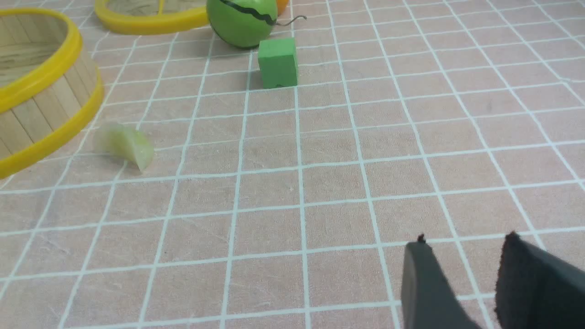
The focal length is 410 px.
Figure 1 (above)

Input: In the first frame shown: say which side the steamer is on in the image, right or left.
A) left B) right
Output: A
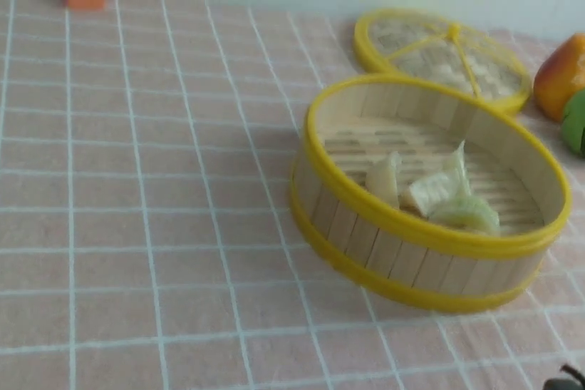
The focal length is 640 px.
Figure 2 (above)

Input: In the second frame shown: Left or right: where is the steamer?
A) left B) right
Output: B
